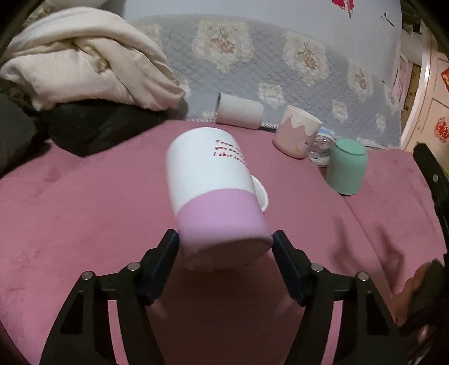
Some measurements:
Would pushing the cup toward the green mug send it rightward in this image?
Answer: Yes.
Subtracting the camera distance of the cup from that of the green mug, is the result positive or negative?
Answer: Positive.
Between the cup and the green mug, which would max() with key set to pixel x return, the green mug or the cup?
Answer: The green mug.
